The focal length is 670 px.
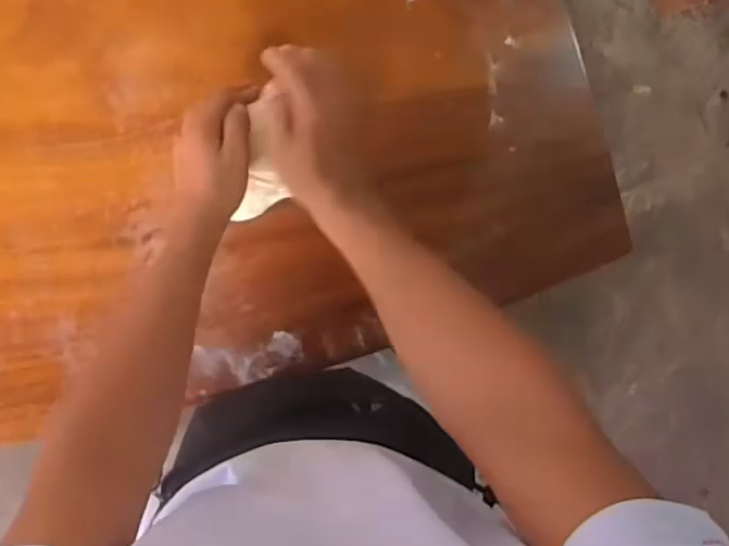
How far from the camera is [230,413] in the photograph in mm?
583

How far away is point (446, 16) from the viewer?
73.0 cm

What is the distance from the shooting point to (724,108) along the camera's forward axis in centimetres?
169.2

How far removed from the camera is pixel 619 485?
0.369 meters

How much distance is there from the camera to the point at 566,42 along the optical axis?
0.771 meters

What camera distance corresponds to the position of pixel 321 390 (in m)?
0.627

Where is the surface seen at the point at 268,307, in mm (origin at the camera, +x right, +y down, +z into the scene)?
(-104, 39, 729)

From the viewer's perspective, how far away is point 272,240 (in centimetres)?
72.3

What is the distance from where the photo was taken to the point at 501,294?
2.583 feet

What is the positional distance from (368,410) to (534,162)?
14.05 inches

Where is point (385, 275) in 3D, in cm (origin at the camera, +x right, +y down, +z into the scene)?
(1.6, 0.2, 51.0)

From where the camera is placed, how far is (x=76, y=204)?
0.668 metres

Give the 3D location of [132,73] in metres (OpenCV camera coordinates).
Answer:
(-0.247, -0.211, 0.663)
